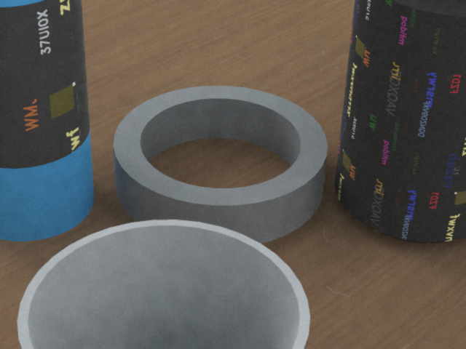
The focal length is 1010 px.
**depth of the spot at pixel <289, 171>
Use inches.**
approximately 18.0in

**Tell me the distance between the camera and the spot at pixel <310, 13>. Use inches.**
approximately 25.1in

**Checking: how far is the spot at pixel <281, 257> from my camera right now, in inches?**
approximately 17.5in

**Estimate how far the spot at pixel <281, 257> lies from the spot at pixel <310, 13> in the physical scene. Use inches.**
approximately 9.4in

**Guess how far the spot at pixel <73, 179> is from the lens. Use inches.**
approximately 17.5in

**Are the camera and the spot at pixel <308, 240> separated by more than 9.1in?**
yes

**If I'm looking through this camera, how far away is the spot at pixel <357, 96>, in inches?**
approximately 16.9in

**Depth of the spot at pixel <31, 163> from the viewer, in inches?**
approximately 16.7in

